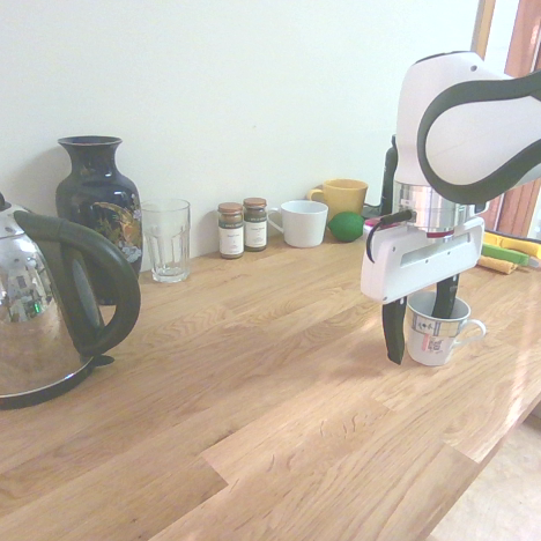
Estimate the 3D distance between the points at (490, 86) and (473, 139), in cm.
4.1
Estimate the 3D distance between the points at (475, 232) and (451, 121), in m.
0.255
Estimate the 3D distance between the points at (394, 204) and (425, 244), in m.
0.060
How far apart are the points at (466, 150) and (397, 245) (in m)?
0.150
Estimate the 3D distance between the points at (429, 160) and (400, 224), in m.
0.130
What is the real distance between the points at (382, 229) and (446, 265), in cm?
12.5
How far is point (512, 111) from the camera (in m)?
0.336
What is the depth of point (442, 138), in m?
0.367
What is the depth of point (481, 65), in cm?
44.3
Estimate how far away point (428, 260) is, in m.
0.535
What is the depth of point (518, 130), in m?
0.337
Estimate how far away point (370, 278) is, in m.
0.502
